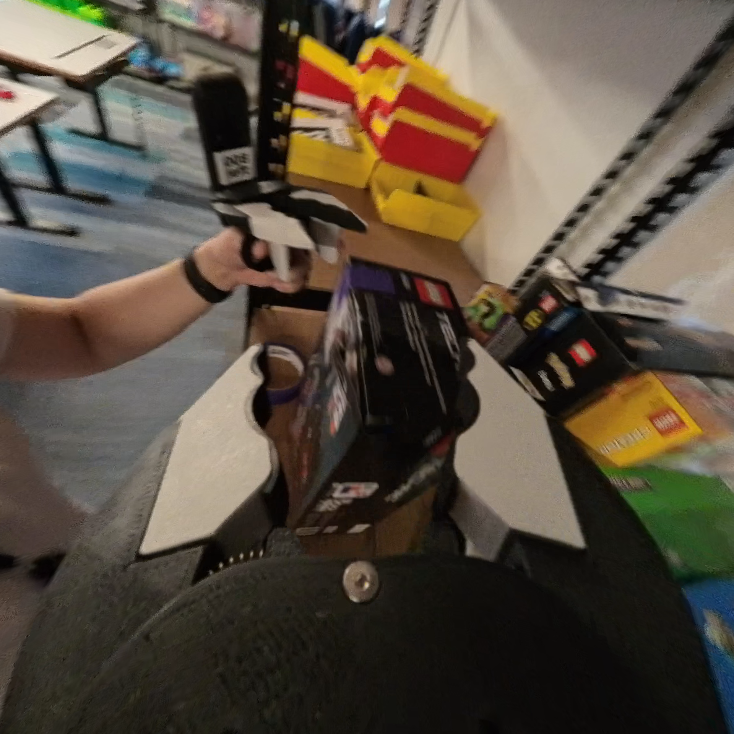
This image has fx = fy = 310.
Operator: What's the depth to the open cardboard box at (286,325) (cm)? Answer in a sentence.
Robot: The estimated depth of the open cardboard box at (286,325) from the camera is 53 cm.
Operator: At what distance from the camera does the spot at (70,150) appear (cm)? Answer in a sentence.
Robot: Looking through the camera, the spot at (70,150) is about 263 cm away.
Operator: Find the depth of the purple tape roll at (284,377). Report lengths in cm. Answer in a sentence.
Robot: The purple tape roll at (284,377) lies at roughly 46 cm from the camera.
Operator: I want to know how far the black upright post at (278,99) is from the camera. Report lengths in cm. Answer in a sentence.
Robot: From the lens, the black upright post at (278,99) is about 32 cm away.
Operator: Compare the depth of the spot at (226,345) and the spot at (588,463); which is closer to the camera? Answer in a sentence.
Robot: Measured from the camera, the closer of the spot at (226,345) and the spot at (588,463) is the spot at (588,463).
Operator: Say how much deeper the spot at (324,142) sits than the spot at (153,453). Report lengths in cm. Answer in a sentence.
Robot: The additional distance from the camera to the spot at (324,142), beyond the spot at (153,453), is 78 cm.
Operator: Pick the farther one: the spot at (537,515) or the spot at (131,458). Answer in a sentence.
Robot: Of the spot at (537,515) and the spot at (131,458), the camera is farther from the spot at (131,458).
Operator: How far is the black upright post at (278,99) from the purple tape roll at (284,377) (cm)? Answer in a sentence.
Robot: The real-world distance between the black upright post at (278,99) and the purple tape roll at (284,377) is approximately 33 cm.
